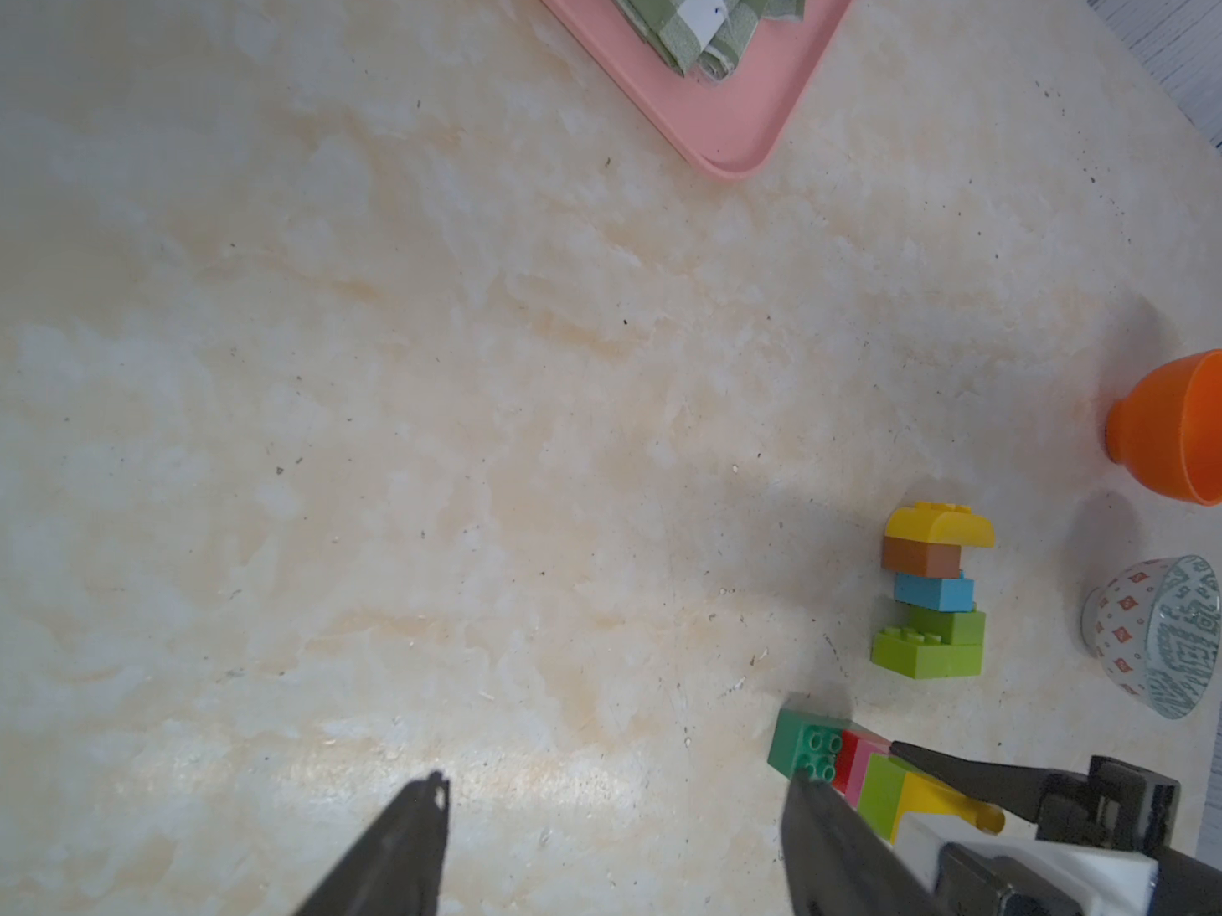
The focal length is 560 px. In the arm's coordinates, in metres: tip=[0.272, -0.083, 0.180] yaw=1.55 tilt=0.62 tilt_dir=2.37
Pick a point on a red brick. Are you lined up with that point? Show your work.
Red brick: pixel (853, 751)
Going straight down, the gripper lands at: (434, 592)
Error right in the image ≈ 0.226 m
Error up in the image ≈ -0.100 m
Image right, in the arm's axes = (cos(yaw), sin(yaw)) = (cos(1.55), sin(1.55)) = (0.021, 1.000)
Image up, in the arm's axes = (-sin(yaw), cos(yaw)) = (-1.000, 0.021)
Move = error right × image right + error up × image up = 0.226 × (0.021, 1.000) + (-0.100) × (-1.000, 0.021) = (0.105, 0.224) m
Target = tip + move = (0.272, -0.083) + (0.105, 0.224) = (0.377, 0.141) m
Length of the move = √(0.105² + 0.224²) = 0.247 m
Lined up (within 0.02 m)? 0.247 ≥ 0.02, so no
